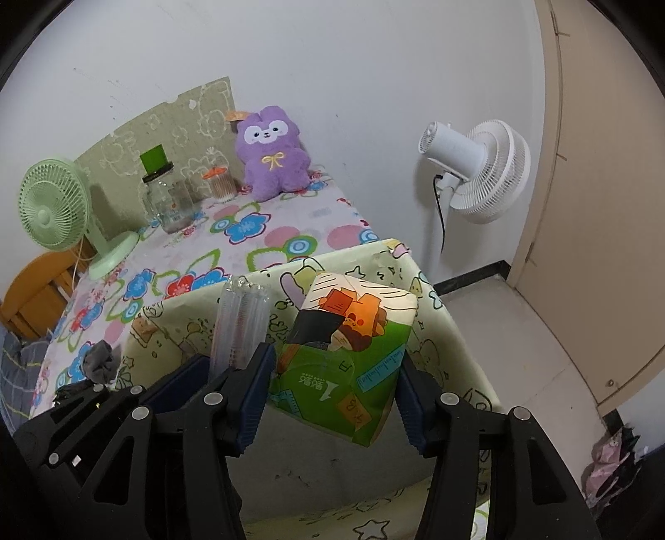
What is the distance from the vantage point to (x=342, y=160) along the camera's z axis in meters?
0.617

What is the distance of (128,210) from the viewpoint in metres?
0.517

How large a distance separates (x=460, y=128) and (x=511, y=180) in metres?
0.325

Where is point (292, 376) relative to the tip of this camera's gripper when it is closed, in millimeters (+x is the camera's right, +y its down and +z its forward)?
(-17, 2, -28)

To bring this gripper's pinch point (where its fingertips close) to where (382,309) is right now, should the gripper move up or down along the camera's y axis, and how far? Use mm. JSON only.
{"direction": "up", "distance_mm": 25}

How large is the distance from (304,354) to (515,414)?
0.086m

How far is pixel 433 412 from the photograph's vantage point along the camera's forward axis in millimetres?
71

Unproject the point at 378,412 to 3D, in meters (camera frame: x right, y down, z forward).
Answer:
(0.019, 0.050, 0.090)

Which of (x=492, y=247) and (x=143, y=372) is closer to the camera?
(x=143, y=372)

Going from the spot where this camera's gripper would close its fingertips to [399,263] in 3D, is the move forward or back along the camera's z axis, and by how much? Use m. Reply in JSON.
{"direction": "forward", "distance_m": 0.031}

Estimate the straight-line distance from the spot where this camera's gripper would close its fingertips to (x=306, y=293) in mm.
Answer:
52

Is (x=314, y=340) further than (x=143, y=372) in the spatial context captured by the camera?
No

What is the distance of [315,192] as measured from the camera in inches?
18.55

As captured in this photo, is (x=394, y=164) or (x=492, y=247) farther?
(x=492, y=247)

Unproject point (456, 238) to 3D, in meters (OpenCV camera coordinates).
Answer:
(0.499, -0.184, 0.920)

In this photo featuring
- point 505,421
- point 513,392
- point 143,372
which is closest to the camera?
point 505,421

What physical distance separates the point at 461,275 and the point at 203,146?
113.5cm

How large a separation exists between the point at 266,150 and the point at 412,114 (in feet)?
1.388

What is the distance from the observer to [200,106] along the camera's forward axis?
424 millimetres

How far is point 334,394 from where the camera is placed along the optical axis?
3.71 inches

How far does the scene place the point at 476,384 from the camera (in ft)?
0.292

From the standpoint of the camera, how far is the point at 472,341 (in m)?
0.962

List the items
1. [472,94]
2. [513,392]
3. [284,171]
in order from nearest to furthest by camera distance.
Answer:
[284,171] < [472,94] < [513,392]

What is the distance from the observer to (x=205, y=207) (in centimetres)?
52.9

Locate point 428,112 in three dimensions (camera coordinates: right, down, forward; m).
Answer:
(0.274, -0.484, 0.562)

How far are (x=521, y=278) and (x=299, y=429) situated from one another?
51.51 inches

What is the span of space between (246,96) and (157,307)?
0.536 m
